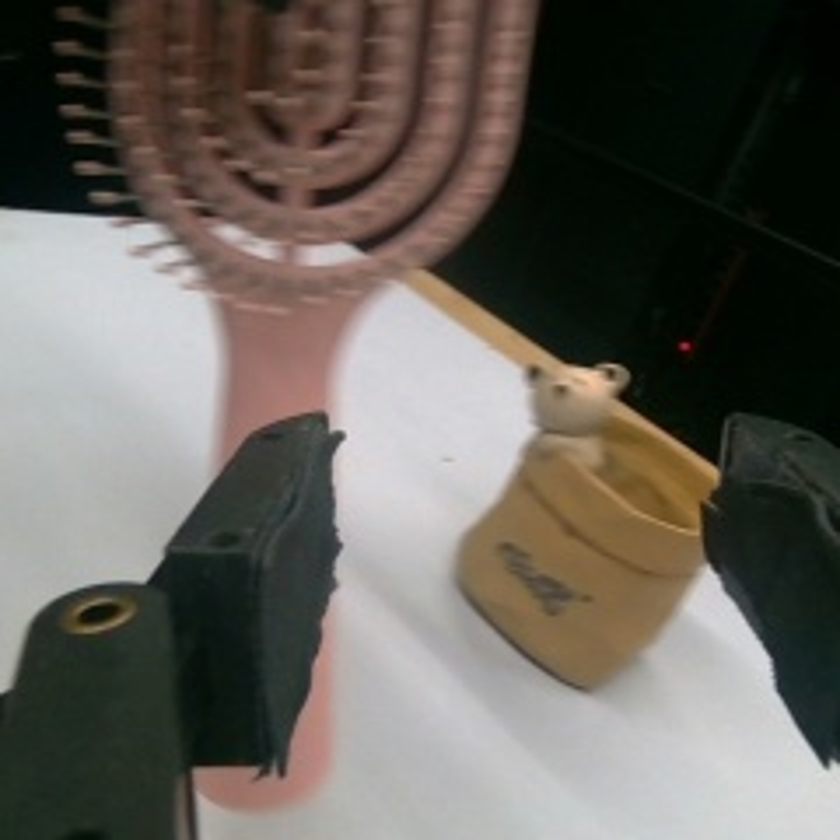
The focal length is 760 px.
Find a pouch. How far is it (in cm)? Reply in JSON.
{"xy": [579, 568], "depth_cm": 25.7}
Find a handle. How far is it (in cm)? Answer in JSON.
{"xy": [278, 376], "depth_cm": 15.2}
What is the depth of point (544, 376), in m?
0.262
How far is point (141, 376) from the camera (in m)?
0.358
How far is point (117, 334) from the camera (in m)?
0.383
